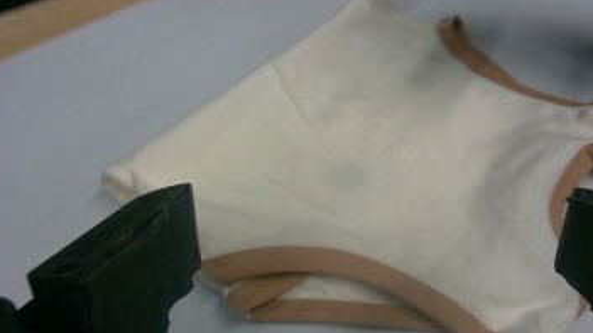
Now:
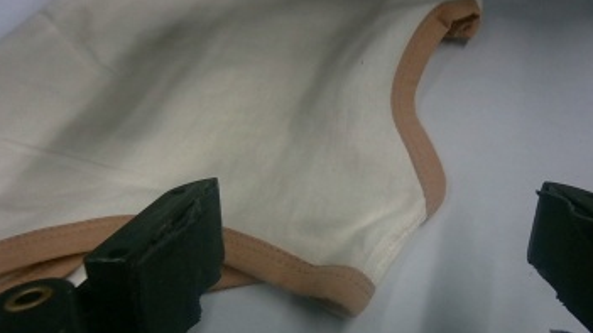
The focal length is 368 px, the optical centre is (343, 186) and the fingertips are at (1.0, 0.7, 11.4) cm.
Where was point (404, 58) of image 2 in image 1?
[561, 180]
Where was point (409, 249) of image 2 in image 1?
out of view
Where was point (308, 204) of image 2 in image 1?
[493, 282]
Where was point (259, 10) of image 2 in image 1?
[433, 104]
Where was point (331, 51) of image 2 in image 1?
[498, 156]
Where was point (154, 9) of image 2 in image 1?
[348, 79]
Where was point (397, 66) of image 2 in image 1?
[555, 185]
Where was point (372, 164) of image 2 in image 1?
[542, 263]
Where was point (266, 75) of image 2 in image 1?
[443, 161]
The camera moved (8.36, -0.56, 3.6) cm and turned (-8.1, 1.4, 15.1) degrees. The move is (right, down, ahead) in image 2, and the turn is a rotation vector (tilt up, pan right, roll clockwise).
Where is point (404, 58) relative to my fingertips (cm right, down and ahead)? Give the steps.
Match in image 1: (561, 180)
Lens distortion: small
Without the rotation = (561, 180) rotated by (8.1, -1.4, -15.1) degrees = (538, 72)
Shift in x = 538 - 404 = 134 px
Pixels from centre = 538 - 343 = 195 px
Depth = (focal length * move right - pixels from centre * move ahead) / shift = (368 * 8.36 - 195 * 3.6) / 134 = (3076.48 - 702) / 134 = 2374.48 / 134 = 17.7 cm
Right of the camera = (x - centre x) * depth / focal length = (404 - 343) * 17.7 / 368 = 2.9 cm
Down from the camera = (y - centre y) * depth / focal length = (58 - 186) * 17.7 / 368 = -6.2 cm
From the fingertips = (right, down, depth) - fingertips = (2.9, -6.2, 17.7) - (1.0, 0.7, 11.4) = (1.9, -6.9, 6.3) cm
Is that point where the fingertips would close? no
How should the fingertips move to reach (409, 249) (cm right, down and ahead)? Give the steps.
Match in image 1: out of view, so can't triangulate
Depth ≈ 13.2 cm
Right of the camera = (x - centre x) * depth / focal length = (409 - 343) * 13.2 / 368 = 2.4 cm
Down from the camera = (y - centre y) * depth / focal length = (249 - 186) * 13.2 / 368 = 2.3 cm
From the fingertips = (right, down, depth) - fingertips = (2.4, 2.3, 13.2) - (1.0, 0.7, 11.4) = (1.4, 1.6, 1.8) cm
Is that point where the fingertips would close? no
